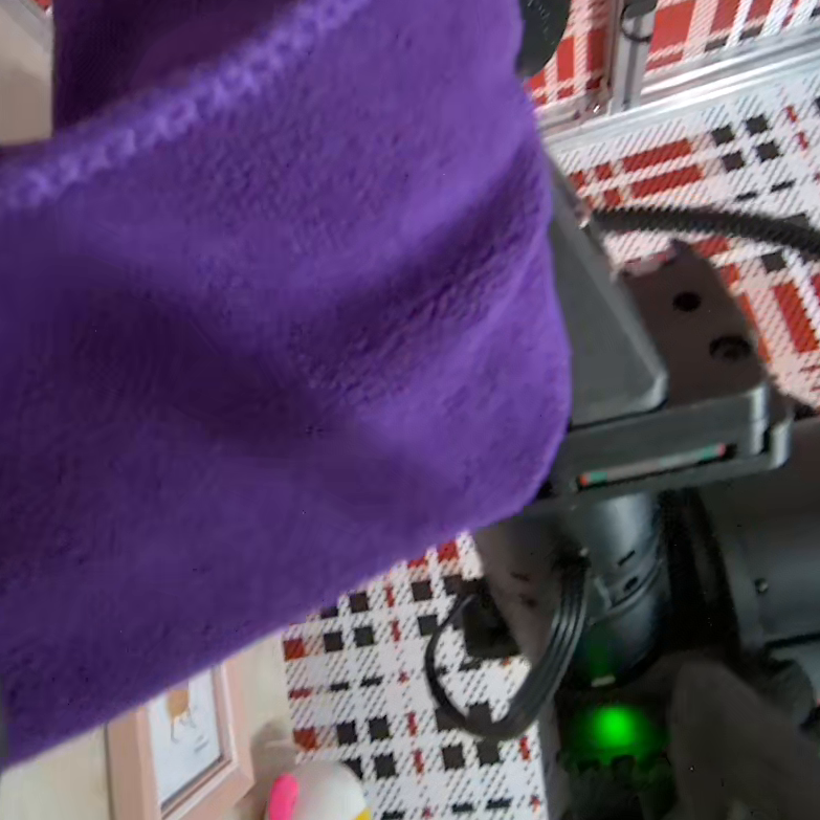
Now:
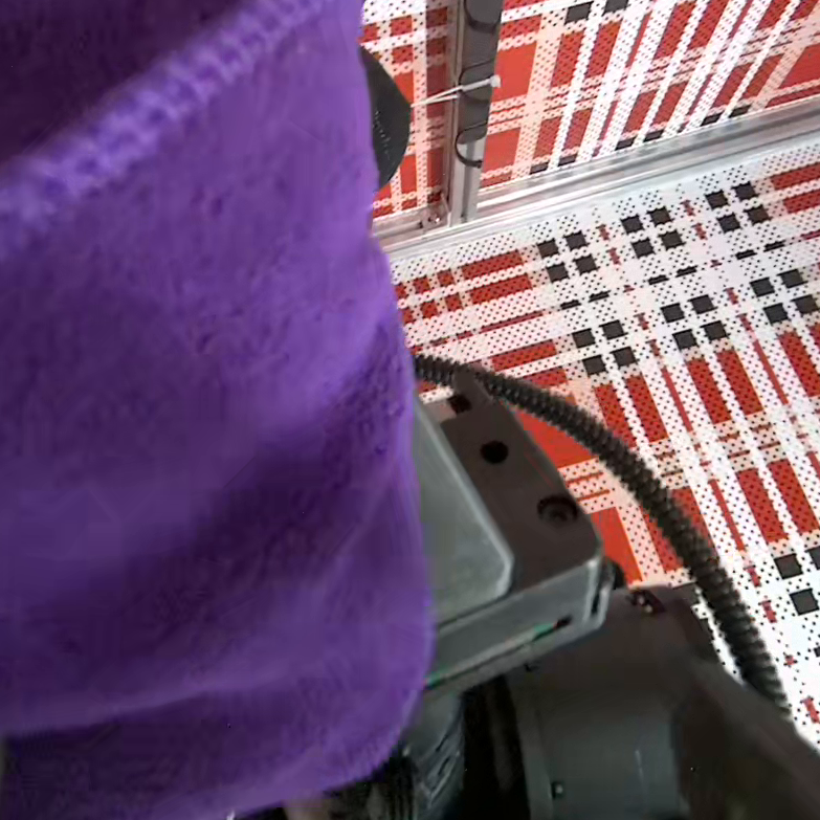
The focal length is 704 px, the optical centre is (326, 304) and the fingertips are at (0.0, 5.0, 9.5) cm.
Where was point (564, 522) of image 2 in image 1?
[735, 359]
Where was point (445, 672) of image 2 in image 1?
[606, 472]
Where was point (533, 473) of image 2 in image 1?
[716, 320]
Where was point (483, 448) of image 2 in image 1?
[675, 298]
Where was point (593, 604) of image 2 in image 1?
[764, 440]
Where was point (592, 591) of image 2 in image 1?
[760, 424]
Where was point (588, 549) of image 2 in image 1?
[750, 380]
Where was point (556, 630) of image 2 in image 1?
[724, 460]
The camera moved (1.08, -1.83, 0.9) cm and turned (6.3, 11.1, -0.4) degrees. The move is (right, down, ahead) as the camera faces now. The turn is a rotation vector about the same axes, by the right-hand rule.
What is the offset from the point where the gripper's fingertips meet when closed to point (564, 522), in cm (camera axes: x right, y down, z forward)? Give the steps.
Same point in image 1: (735, 359)
Lens distortion: small, but non-square pixels can throw off triangulation
Estimated depth ~ 14.0 cm
Right of the camera ~ 4.7 cm
Down from the camera ~ 4.1 cm
Offset = (right, down, depth) - fingertips = (4.7, 4.1, 14.0) - (0.0, 5.0, 9.5) = (4.7, -0.9, 4.5) cm
Is that point where the fingertips would close? no
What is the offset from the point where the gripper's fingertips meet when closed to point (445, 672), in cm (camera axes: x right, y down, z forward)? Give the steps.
Same point in image 1: (606, 472)
Lens distortion: small, but non-square pixels can throw off triangulation
Estimated depth ~ 13.1 cm
Right of the camera ~ 2.2 cm
Down from the camera ~ 6.4 cm
Offset = (right, down, depth) - fingertips = (2.2, 6.4, 13.1) - (0.0, 5.0, 9.5) = (2.2, 1.4, 3.6) cm
Is that point where the fingertips would close? no
